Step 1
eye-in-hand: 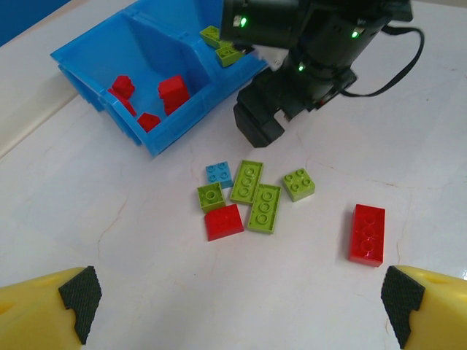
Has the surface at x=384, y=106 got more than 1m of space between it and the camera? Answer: no
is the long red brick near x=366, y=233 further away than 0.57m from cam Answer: no
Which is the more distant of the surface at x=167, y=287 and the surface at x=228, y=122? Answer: the surface at x=228, y=122
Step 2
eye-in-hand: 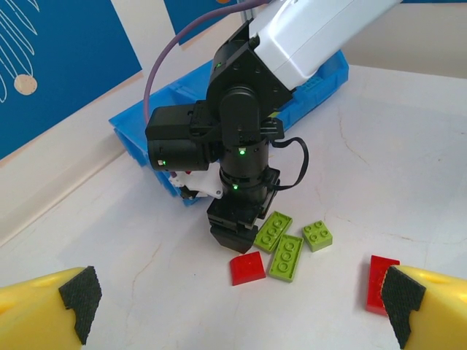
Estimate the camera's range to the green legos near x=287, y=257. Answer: roughly 0.396m
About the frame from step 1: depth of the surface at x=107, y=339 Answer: roughly 0.320m
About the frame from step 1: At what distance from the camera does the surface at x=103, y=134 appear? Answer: roughly 0.501m
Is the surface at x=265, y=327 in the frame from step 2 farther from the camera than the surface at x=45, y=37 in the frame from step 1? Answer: no
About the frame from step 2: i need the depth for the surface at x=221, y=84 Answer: roughly 0.238m
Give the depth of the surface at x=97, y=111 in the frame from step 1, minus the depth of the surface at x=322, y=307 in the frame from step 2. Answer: 0.185m
